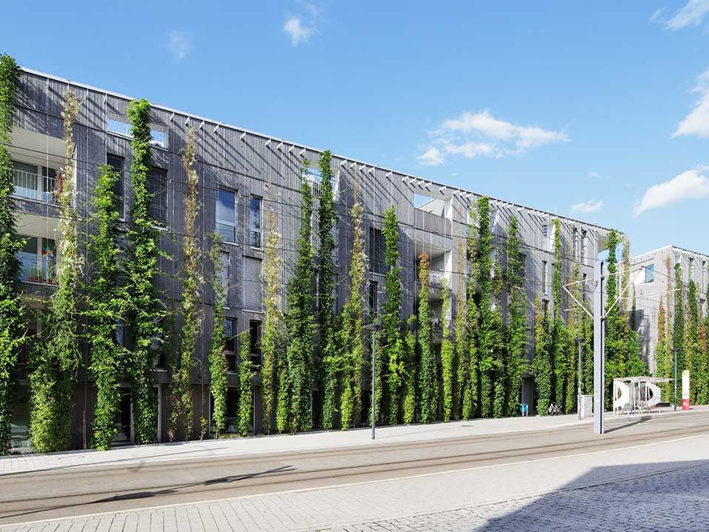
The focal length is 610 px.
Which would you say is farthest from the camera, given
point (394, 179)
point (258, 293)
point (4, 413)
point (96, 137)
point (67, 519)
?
point (394, 179)

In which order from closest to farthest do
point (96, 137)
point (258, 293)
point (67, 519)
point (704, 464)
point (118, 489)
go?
1. point (67, 519)
2. point (118, 489)
3. point (704, 464)
4. point (96, 137)
5. point (258, 293)

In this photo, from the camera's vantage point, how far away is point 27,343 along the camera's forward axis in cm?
2189

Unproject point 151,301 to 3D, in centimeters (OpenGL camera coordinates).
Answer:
(-800, -139, -2383)

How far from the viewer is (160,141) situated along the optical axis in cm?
2677

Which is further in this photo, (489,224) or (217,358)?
(489,224)

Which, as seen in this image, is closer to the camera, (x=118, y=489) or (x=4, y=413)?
(x=118, y=489)

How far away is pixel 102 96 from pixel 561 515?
23243mm

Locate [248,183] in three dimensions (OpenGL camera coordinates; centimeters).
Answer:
(-515, 401, -2952)

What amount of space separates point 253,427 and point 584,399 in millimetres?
21392

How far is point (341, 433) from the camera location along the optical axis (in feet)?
94.2

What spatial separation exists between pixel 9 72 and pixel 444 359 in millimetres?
26196

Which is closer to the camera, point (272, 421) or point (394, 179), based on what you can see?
point (272, 421)

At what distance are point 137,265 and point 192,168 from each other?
5.70 meters

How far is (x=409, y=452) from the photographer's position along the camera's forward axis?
20497 mm

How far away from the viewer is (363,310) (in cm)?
3253

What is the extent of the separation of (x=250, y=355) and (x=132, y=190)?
9122 mm

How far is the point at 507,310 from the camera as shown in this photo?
41.7m

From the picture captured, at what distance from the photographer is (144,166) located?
2481cm

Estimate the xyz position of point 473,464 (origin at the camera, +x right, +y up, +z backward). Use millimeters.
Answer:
(3280, -5493, -17021)

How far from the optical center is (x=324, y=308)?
3072 cm

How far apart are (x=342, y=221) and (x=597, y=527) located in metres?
25.3

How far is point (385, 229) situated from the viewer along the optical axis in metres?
34.3
